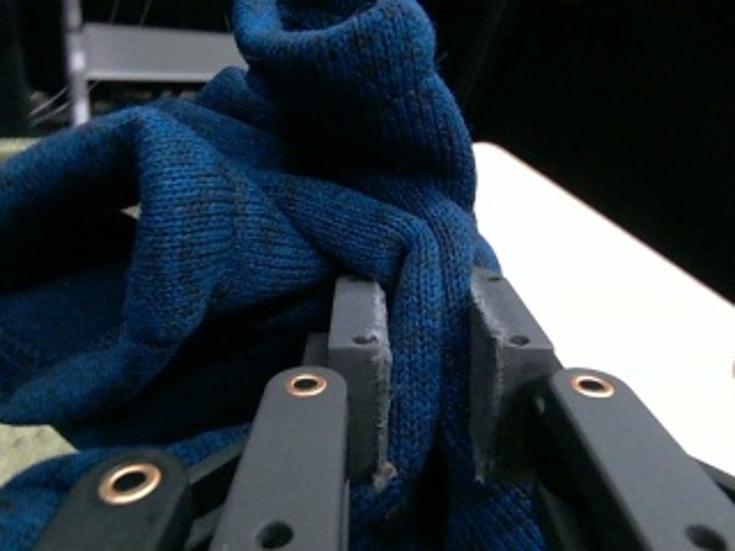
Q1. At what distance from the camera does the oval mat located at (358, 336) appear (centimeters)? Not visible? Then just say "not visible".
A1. not visible

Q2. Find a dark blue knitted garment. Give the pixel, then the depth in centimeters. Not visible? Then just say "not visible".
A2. (233, 265), 9.1 cm

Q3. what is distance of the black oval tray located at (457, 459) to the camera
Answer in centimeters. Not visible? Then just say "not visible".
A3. not visible

